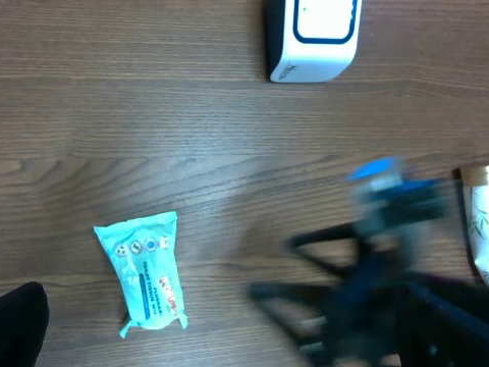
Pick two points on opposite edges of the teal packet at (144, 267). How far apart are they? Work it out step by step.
Physical size ≈ 11.7 cm
Edge pixels: (135, 220), (157, 328)
Size in the image = √((157 - 135)² + (328 - 220)²) = 110 px
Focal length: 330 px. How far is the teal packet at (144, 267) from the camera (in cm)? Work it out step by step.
Distance from the camera = focal length · physical size / size in the image = 330 · 11.7 / 110 = 35.1 cm
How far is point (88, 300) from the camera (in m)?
0.356
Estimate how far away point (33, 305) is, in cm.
8.9
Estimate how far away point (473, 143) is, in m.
0.474
